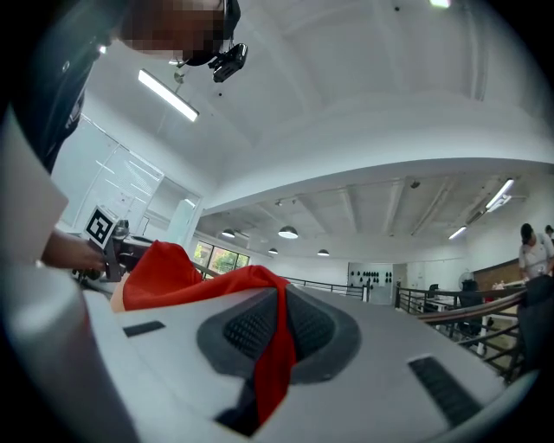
Please tell me the depth of pixel (208, 195) as seen from the camera. Reply in plain English. About 2.83m.
Please tell me the depth of pixel (288, 208) as seen from the camera. Reply in plain English. About 5.12m.
Please tell me the depth of pixel (253, 181) as seen from the camera. Reply in plain English. About 2.07m.
Please tell me the depth of pixel (327, 126) as seen from the camera. Reply in plain English. About 1.69m.
Please tell me the depth of pixel (308, 217) as seen from the camera. Reply in plain English. About 5.39m.
Please tell me the depth of pixel (285, 99) as seen from the camera. Reply in plain English. About 1.77m.
